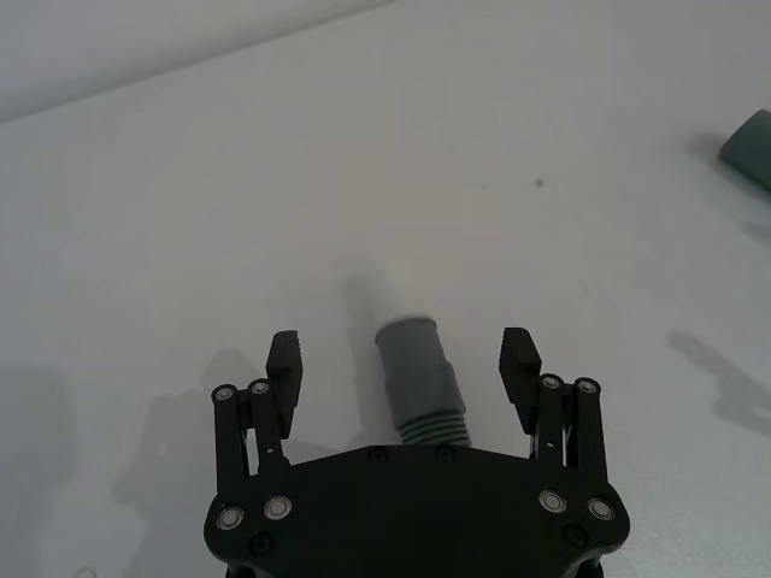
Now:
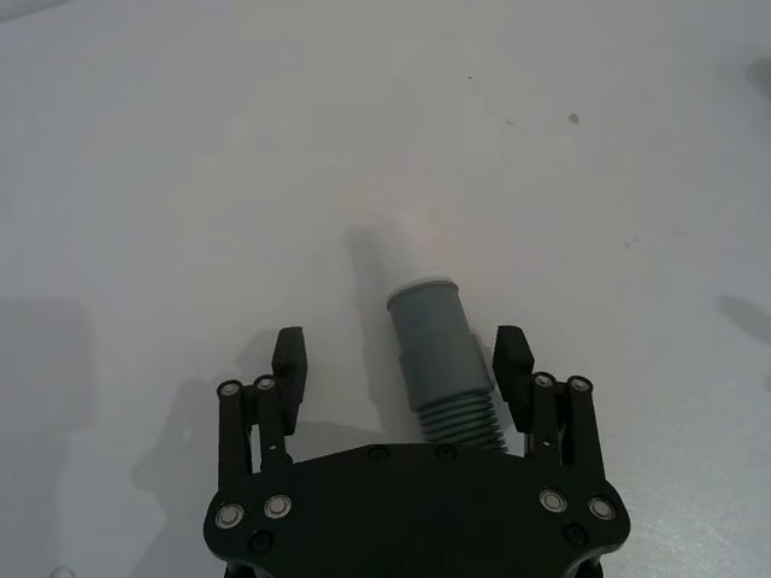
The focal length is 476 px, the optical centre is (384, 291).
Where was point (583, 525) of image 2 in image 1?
on the gripper
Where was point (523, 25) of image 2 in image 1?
[491, 118]
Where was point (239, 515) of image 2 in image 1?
on the gripper
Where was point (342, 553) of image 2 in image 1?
on the gripper
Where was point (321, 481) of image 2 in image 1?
on the gripper
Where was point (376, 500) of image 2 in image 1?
on the gripper
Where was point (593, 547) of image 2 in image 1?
on the gripper
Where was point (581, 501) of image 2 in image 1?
on the gripper
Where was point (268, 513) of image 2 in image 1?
on the gripper
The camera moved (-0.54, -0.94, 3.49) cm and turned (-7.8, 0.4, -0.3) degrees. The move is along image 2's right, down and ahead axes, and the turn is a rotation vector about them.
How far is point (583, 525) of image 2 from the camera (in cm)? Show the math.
In image 1: it moves with the camera, so can't triangulate
Depth: about 10.0 cm
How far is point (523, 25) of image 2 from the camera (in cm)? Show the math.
In image 1: (491, 118)
Lens distortion: small
With the camera's turn undone = (491, 118) rotated by (7.8, -0.4, 0.3) degrees = (495, 41)
Parallax in x = 495 - 523 = -28 px
Pixels from centre = 495 - 384 = 111 px
Depth = (focal length * move right - pixels from centre * move ahead) / parallax = (476 * (-0.54) - 111 * 3.49) / (-28) = (-257.04 - 387.39) / (-28) = -644.43 / (-28) = 23.0 cm
